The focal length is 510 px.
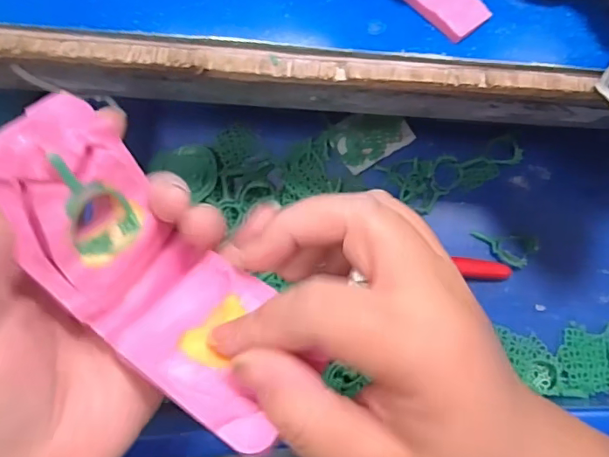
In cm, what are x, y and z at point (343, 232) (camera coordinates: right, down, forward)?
(1.3, 0.1, 16.3)

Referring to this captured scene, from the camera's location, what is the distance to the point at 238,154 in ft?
1.12

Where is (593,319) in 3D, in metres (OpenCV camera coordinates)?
(0.181, 0.056, 0.316)

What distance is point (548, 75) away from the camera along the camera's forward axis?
207mm

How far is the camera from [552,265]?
32.3cm

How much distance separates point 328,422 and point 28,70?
215 millimetres

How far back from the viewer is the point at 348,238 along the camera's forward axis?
16.2 centimetres

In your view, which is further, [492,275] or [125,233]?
[492,275]

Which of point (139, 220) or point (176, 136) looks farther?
point (176, 136)

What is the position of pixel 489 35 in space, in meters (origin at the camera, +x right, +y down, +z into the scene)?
(0.079, -0.083, 0.208)

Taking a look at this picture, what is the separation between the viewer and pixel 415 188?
1.070 ft

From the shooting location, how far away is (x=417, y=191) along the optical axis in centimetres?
32.6

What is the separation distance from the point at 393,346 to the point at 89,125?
0.12m

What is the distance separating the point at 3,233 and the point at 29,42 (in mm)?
119

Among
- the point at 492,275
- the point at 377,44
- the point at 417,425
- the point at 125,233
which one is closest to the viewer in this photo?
the point at 417,425

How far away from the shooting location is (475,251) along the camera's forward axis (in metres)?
0.33

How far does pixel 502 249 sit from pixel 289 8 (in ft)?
0.66

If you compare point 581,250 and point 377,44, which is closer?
point 377,44

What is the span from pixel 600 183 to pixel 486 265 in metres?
0.09

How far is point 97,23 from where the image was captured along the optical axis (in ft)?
0.71

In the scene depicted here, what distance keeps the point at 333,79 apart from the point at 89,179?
0.11 metres

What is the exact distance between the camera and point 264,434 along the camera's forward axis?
15.3 cm

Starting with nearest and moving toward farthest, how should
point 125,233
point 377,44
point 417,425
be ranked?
point 417,425 → point 125,233 → point 377,44
